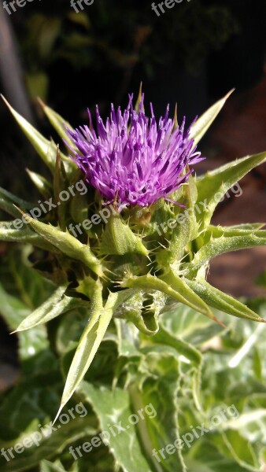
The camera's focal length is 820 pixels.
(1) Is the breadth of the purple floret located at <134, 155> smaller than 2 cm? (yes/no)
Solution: no
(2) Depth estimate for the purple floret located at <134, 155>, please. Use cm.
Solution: 25.4 cm from the camera.
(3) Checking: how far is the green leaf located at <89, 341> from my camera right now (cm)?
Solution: 24.5 cm from the camera.
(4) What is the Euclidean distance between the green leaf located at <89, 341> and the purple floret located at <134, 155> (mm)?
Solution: They're about 59 mm apart.
